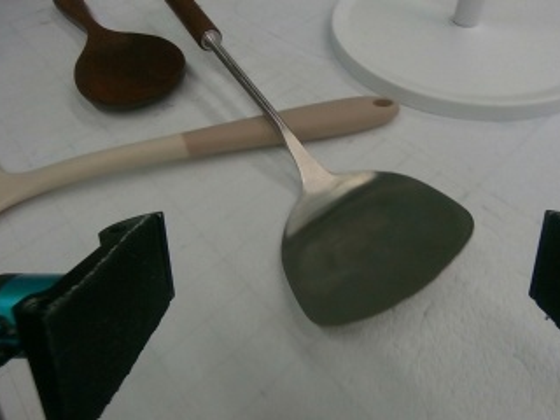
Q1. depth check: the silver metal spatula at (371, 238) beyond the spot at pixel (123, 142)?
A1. No

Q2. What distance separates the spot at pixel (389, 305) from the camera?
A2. 15.4 centimeters.

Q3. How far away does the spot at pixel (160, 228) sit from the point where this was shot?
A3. Its depth is about 9.2 centimeters.

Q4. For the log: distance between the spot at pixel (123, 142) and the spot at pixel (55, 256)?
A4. Around 8.2 centimeters, point to point.

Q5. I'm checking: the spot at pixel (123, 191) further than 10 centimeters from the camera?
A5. Yes

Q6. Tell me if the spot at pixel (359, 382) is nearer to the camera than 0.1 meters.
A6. No

